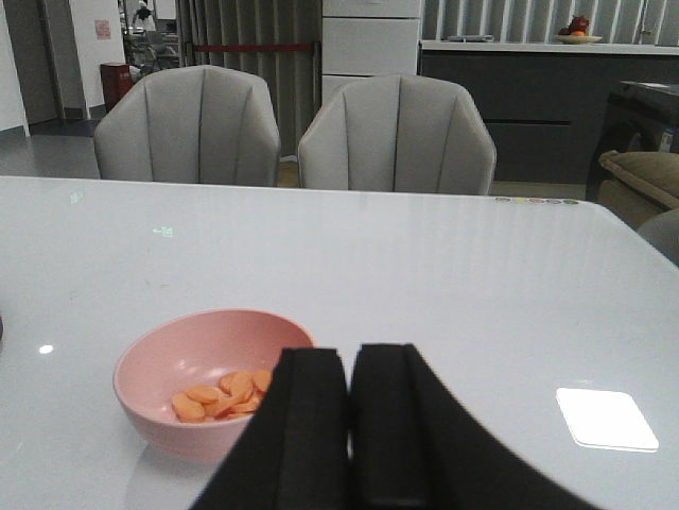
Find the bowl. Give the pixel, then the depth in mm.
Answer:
(160,408), 378 mm

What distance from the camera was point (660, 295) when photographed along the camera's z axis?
1.926 feet

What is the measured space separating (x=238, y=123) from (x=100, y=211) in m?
0.64

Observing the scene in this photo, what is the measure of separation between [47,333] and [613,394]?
501 mm

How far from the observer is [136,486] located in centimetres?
33.3

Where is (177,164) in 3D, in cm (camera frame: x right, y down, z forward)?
(-43.4, -21.5, 143.0)

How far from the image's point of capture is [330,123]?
4.280 ft

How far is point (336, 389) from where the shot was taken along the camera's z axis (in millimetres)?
99

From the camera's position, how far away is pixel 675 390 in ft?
1.42

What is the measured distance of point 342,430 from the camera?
9.0 cm

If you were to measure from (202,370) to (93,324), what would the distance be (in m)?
0.16

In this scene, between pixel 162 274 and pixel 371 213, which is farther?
pixel 371 213

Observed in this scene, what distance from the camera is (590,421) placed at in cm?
39.7

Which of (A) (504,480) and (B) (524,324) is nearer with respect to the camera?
(A) (504,480)

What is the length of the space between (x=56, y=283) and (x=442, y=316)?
1.391 ft

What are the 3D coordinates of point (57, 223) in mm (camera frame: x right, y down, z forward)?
(-398, -27, 753)

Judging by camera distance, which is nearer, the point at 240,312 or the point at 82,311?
the point at 240,312

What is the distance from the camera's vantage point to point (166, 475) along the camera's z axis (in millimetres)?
341
